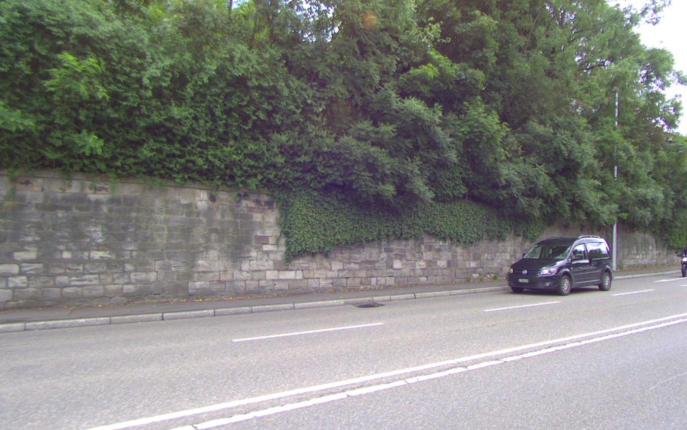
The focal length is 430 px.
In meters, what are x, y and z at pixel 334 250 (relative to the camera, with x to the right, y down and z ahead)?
(-0.27, 1.06, 13.22)

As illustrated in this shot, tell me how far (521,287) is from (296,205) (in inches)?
328

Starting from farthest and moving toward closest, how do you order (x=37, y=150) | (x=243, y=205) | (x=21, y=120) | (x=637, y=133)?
(x=637, y=133)
(x=243, y=205)
(x=37, y=150)
(x=21, y=120)

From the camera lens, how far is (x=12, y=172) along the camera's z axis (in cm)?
892

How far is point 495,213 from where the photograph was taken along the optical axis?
17.6 metres

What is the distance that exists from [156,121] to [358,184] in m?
5.65

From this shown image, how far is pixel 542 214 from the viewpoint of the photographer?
19540 millimetres

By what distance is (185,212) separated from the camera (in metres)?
10.9

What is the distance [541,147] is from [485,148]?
14.8 feet

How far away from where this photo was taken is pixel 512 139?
684 inches

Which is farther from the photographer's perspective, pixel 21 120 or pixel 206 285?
pixel 206 285

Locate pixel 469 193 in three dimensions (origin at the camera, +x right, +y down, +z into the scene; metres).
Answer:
(5.12, -0.82, 17.61)

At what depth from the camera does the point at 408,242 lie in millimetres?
14948

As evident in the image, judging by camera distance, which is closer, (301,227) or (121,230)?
(121,230)

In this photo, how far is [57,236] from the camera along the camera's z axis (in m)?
9.37

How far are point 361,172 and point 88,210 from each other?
7194mm

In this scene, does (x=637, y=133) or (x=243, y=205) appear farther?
(x=637, y=133)

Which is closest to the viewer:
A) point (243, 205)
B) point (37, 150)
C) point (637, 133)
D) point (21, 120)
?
point (21, 120)

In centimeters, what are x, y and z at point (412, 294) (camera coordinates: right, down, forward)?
(205, 227, 1270)

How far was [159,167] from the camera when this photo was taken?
1042cm

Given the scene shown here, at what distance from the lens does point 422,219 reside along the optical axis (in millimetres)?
15203

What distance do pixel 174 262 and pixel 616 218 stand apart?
24.3 metres

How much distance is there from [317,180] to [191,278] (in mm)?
4623
